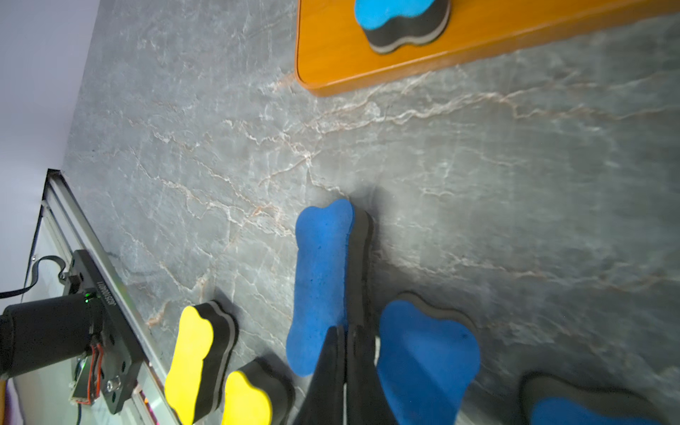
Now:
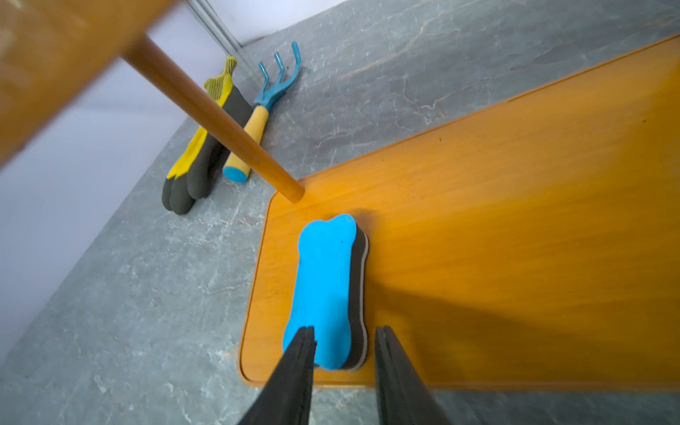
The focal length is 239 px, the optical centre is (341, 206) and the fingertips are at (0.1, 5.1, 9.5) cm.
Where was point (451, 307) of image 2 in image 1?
out of view
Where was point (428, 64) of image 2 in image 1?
out of view
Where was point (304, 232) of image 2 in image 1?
out of view
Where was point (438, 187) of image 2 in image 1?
out of view
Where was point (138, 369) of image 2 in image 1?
[192, 118]
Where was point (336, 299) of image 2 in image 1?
out of view
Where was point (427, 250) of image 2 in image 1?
out of view
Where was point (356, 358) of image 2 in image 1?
[442, 14]
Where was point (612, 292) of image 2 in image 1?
out of view
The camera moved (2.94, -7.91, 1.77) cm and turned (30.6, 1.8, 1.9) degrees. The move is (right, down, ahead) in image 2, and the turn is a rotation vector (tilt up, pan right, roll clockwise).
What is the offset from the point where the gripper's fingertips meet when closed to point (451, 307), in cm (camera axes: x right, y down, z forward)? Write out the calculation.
In image 1: out of view, so can't triangulate
Estimated depth ≈ 11.1 cm
Right of the camera ≈ 5.1 cm
Down from the camera ≈ 4.4 cm
From the fingertips = (right, down, depth) − fingertips = (5.1, 4.4, 11.1) − (0.1, 5.1, 9.5) = (5.0, -0.7, 1.6) cm
Between the fingers? no
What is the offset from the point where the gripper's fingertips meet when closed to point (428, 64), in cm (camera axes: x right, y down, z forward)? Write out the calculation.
In image 1: out of view, so can't triangulate
Estimated depth ≈ 21.3 cm
Right of the camera ≈ 7.8 cm
Down from the camera ≈ -11.9 cm
From the fingertips = (right, down, depth) − fingertips = (7.8, -11.9, 21.3) − (0.1, 5.1, 9.5) = (7.7, -17.0, 11.8) cm
Between the fingers? no
